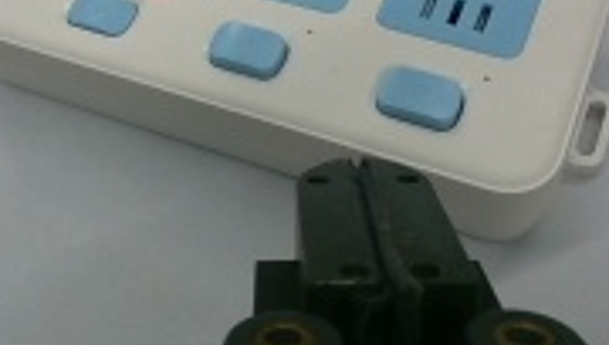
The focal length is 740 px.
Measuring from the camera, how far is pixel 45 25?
0.186m

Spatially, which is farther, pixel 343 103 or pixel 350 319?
pixel 343 103

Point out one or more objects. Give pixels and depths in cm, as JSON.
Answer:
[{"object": "power strip", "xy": [285, 45], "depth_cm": 17.1}]

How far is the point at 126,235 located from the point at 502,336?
0.436 ft

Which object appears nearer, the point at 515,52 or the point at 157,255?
the point at 515,52

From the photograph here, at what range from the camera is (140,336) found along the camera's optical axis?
0.177 metres

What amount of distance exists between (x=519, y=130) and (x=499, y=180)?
13 mm

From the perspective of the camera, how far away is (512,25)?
166mm

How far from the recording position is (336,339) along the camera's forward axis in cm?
7.3

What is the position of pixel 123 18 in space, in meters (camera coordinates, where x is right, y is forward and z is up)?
(-0.045, 0.183, 0.038)

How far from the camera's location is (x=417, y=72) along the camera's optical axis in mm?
161

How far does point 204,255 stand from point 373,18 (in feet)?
0.233

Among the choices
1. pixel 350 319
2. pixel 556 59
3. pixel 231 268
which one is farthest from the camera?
pixel 231 268

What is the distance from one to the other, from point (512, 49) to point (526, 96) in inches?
0.49

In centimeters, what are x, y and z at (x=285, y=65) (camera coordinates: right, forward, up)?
(-0.4, 17.0, 2.5)

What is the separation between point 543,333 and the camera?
7.4 centimetres

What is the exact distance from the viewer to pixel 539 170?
0.493 feet

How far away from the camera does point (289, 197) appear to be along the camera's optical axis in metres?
0.188
